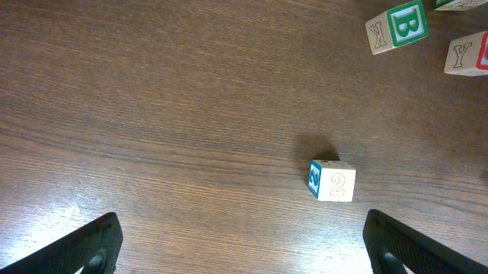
Would pulling the pale block seen at (467,60) toward the number block seen at (332,173) mean dragging it to the right in the image?
1. no 2. yes
Answer: 1
Suppose the pale block seen at (467,60) gets packed so it sits right over the number block seen at (332,173). In the photo, does the pale block seen at (467,60) move right or left?
1. right 2. left
Answer: 2
